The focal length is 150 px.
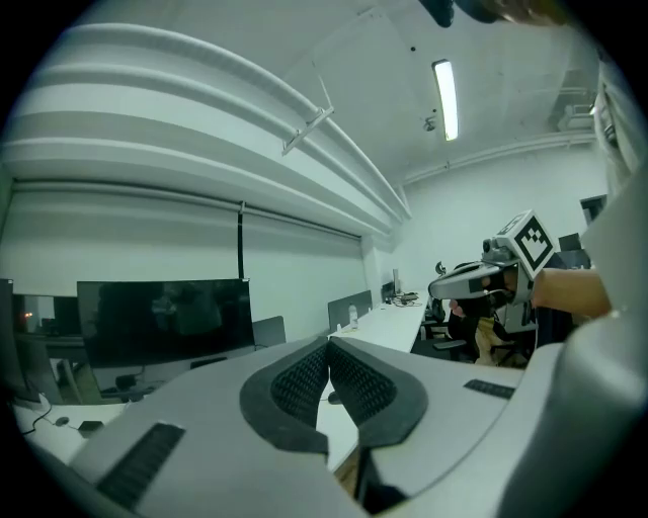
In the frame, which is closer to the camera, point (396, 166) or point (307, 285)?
point (307, 285)

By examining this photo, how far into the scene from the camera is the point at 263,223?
1176mm

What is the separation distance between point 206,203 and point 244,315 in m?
0.81

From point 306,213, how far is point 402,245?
7.187 ft

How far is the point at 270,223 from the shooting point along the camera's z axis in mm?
1231

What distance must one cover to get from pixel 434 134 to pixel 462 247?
1947mm

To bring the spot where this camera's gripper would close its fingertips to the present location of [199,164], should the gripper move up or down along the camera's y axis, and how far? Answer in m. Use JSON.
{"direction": "up", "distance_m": 0.611}

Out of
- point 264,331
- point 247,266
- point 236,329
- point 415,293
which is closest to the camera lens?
point 236,329

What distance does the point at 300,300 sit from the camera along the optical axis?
1.30 m

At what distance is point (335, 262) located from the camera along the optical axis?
5.918ft

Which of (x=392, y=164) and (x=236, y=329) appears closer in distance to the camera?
(x=236, y=329)

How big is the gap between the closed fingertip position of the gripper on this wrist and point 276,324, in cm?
79.4

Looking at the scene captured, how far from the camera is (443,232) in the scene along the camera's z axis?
232.0 centimetres

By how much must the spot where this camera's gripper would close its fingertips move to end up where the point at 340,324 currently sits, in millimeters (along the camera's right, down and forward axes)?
(120, 485, 1112)

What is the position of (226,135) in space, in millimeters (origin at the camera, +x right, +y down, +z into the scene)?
(-604, -766, 680)

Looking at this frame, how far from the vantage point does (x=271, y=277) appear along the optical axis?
1.14 meters

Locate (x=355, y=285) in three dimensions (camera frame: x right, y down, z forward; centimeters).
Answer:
(41.7, 35.2, 204.7)

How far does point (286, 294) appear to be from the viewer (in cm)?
120.8

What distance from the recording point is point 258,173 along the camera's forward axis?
989 mm

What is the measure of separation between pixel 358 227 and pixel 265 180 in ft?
4.36

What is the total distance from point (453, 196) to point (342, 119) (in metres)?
2.29

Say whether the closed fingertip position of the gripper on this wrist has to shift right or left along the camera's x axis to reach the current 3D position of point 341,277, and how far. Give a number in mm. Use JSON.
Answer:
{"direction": "right", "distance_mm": 191}

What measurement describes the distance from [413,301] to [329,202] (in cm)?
161.7

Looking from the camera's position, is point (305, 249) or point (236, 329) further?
point (305, 249)

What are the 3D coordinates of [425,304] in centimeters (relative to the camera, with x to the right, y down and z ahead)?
(118.5, 52.0, 158.4)

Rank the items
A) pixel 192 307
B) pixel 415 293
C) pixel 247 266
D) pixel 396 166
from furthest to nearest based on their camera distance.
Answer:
1. pixel 396 166
2. pixel 415 293
3. pixel 247 266
4. pixel 192 307

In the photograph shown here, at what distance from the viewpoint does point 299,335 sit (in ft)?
3.98
